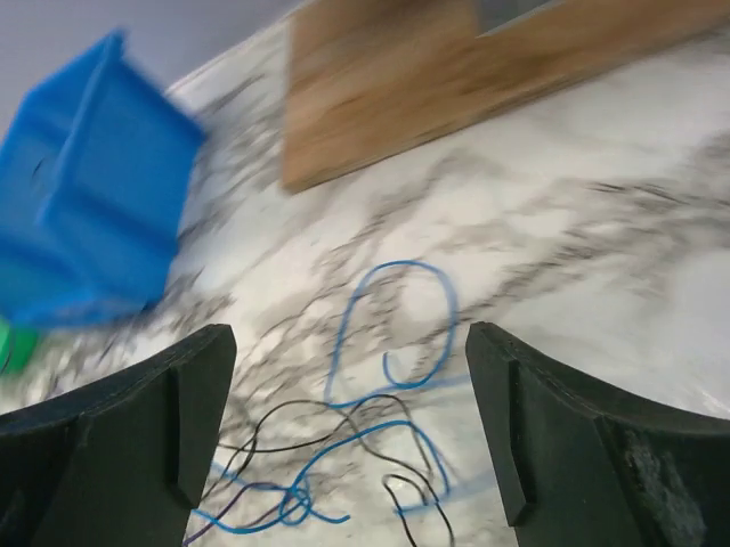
Measured from the camera, the farther of pixel (470, 317) and pixel (597, 507) is pixel (470, 317).
The straight-line distance between pixel (597, 507) and pixel (254, 434) is 254 millimeters.
A string stretched from pixel (645, 83) to pixel (556, 524) would measure 256 millimeters.
Measured from the camera, pixel (193, 407) is 112 millimeters away.
Relative to the camera, pixel (254, 434) sits at a depth of 288 millimeters.
Between pixel (556, 524) and pixel (218, 408), the one that lies farther from the camera is pixel (218, 408).
Pixel (645, 83) is at a depth of 247 millimeters.
